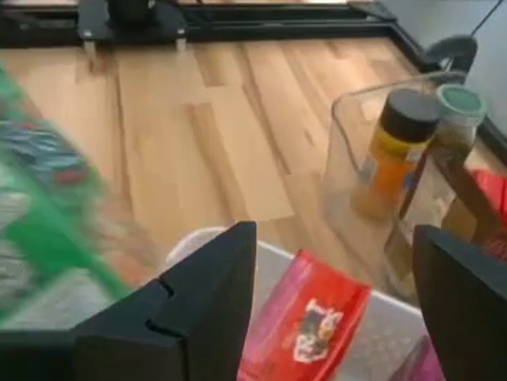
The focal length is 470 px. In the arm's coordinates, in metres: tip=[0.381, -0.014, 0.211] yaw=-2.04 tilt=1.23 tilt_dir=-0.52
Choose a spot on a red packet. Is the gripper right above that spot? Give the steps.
Red packet: at (304, 331)
Where the gripper would land: below the image
Offset right in the image ≈ 0.005 m
Offset up in the image ≈ 0.032 m
Image right, in the arm's axes = (cos(yaw), sin(yaw)) = (cos(-2.04), sin(-2.04)) = (-0.452, -0.892)
Image up, in the arm's axes = (-sin(yaw), cos(yaw)) = (0.892, -0.452)
Move = offset right * image right + offset up * image up = 0.005 * (-0.452, -0.892) + 0.032 * (0.892, -0.452) = (0.026, -0.019) m
Goal = tip + move = (0.381, -0.014) + (0.026, -0.019) = (0.407, -0.033) m
Length of the move = sqrt(0.026^2 + (-0.019)^2) = 0.032 m
Lined up (within 0.02 m)? 0.032 >= 0.02, so no
